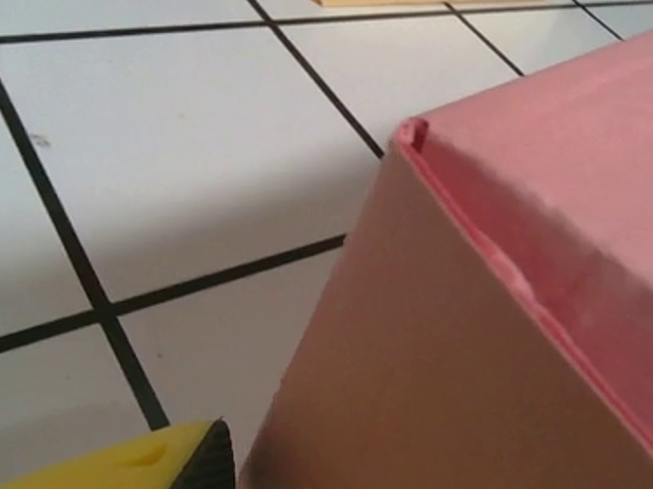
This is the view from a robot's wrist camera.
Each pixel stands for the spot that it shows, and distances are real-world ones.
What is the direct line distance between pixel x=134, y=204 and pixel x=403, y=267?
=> Roughly 12.7 cm.
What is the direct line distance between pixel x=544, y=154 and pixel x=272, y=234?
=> Roughly 12.8 cm.
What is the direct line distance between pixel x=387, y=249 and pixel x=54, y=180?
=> Roughly 13.3 cm.
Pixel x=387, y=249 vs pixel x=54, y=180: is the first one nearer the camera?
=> yes
